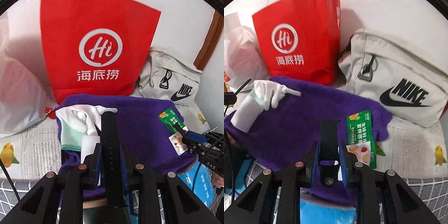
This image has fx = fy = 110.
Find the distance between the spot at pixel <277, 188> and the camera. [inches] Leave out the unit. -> 2.2
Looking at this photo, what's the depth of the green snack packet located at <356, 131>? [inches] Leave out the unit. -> 7.7
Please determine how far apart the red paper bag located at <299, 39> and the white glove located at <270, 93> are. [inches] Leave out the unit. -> 6.1
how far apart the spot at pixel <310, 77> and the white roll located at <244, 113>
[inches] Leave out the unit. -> 7.7
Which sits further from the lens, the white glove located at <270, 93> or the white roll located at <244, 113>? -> white glove
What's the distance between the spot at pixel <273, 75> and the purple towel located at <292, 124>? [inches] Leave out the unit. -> 8.6
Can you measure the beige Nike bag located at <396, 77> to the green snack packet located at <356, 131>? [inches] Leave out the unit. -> 5.5
